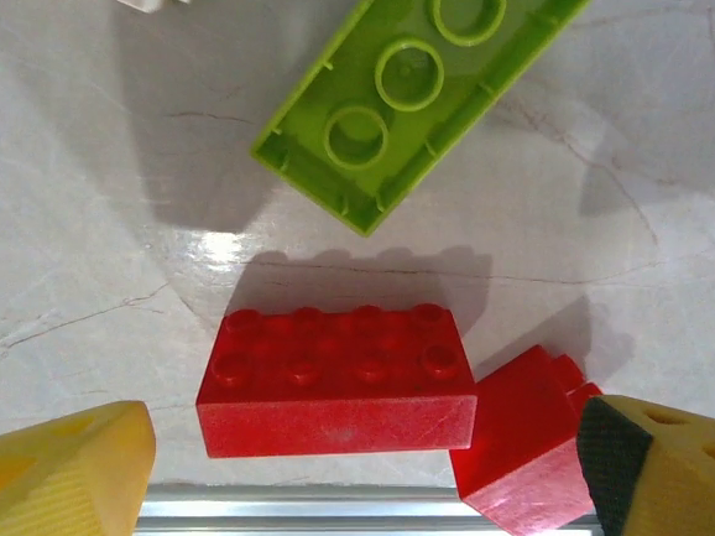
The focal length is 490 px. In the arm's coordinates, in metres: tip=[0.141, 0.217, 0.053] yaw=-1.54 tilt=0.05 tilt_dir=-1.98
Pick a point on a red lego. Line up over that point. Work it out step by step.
Red lego: at (369, 379)
Going straight down, the gripper lands at: (362, 356)
Offset right in the picture ≈ 0.002 m
Offset up in the picture ≈ -0.003 m
Picture right, in the arm's axes = (cos(yaw), sin(yaw)) = (cos(-1.54), sin(-1.54)) = (0.031, -1.000)
Picture up, in the arm's axes = (-sin(yaw), cos(yaw)) = (1.000, 0.031)
Move = offset right * picture right + offset up * picture up = 0.002 * (0.031, -1.000) + (-0.003) * (1.000, 0.031) = (-0.003, -0.002) m
Target = tip + move = (0.141, 0.217) + (-0.003, -0.002) = (0.138, 0.215) m
Length of the move = sqrt((-0.003)^2 + (-0.002)^2) = 0.004 m
Already lined up (within 0.02 m)? 0.004 < 0.02, so yes
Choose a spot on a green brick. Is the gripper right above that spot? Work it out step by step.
Green brick: at (457, 17)
Going straight down, the gripper lands at: (362, 356)
Offset right in the picture ≈ 0.020 m
Offset up in the picture ≈ 0.068 m
Picture right, in the arm's axes = (cos(yaw), sin(yaw)) = (cos(-1.54), sin(-1.54)) = (0.031, -1.000)
Picture up, in the arm's axes = (-sin(yaw), cos(yaw)) = (1.000, 0.031)
Move = offset right * picture right + offset up * picture up = 0.020 * (0.031, -1.000) + 0.068 * (1.000, 0.031) = (0.069, -0.018) m
Target = tip + move = (0.141, 0.217) + (0.069, -0.018) = (0.210, 0.199) m
Length of the move = sqrt(0.069^2 + (-0.018)^2) = 0.071 m
Lined up (within 0.02 m)? 0.071 >= 0.02, so no
